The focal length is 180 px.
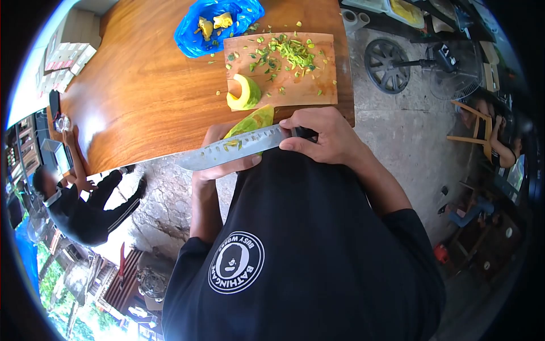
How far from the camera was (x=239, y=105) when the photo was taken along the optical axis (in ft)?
1.629

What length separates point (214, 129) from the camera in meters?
0.259

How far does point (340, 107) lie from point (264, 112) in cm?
40.5

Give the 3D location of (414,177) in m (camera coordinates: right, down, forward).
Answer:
(1.698, 0.097, 1.578)

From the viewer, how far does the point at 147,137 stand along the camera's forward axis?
60.2cm

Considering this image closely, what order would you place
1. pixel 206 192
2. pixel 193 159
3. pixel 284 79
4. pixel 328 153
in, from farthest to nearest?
pixel 284 79
pixel 206 192
pixel 328 153
pixel 193 159

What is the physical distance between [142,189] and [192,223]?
1907 mm

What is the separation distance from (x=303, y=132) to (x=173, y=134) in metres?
0.554

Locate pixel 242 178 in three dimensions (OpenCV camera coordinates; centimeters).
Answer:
(-6.0, 1.8, 34.9)

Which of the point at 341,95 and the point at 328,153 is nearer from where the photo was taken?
the point at 328,153

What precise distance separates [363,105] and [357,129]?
0.222 meters

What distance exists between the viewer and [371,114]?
1.295 metres

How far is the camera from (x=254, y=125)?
253 millimetres

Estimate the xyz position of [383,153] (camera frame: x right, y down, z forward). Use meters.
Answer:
(1.088, -0.156, 1.456)

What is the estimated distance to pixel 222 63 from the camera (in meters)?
0.491

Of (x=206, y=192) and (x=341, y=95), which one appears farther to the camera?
(x=341, y=95)

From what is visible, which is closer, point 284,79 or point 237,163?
point 237,163

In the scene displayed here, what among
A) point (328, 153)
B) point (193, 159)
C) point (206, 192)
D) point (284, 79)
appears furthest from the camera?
point (284, 79)

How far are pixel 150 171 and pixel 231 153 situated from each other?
1.885m

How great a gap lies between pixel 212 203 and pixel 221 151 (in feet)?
0.503

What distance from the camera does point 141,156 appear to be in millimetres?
634

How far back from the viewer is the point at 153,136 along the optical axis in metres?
0.604

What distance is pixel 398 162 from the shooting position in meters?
1.490
